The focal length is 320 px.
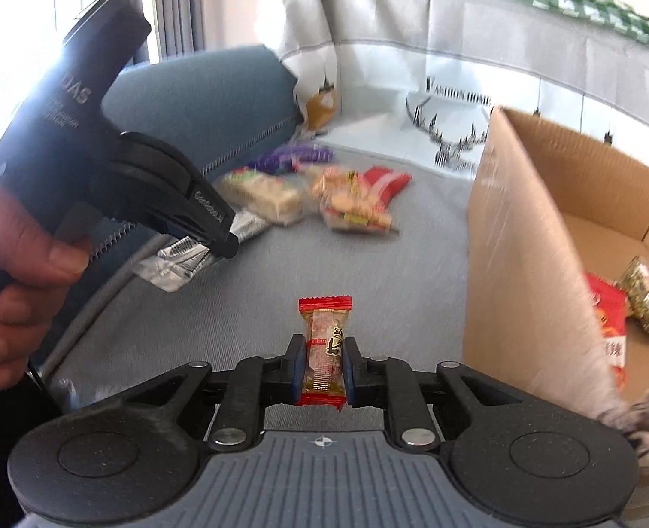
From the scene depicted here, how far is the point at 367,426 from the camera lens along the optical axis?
172 mm

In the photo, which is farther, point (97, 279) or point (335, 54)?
point (335, 54)

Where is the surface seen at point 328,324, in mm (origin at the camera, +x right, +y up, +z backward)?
(2, -25, -134)

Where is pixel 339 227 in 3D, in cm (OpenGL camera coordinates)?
(1.5, 3.5, -31.1)

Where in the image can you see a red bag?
(611, 320)

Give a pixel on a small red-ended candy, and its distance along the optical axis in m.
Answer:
(326,346), 0.126 m

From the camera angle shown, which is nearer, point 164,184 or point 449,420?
point 449,420

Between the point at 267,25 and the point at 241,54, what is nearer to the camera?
the point at 241,54

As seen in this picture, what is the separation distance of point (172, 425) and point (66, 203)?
0.12 meters

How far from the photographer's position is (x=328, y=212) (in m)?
0.31

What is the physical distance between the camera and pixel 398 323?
0.24 metres

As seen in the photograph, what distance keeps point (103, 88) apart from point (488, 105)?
593 mm

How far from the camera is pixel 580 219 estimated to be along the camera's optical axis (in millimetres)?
306

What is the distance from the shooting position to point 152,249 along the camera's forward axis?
280 millimetres

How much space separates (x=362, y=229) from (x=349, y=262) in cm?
4.3

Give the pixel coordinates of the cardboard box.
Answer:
(521,247)

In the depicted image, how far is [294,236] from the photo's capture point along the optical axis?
0.31 metres

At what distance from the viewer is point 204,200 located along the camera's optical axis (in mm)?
151

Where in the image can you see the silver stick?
(181, 262)

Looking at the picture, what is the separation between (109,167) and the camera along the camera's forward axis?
110 mm

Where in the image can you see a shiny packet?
(645, 303)

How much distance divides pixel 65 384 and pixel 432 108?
63.9 centimetres
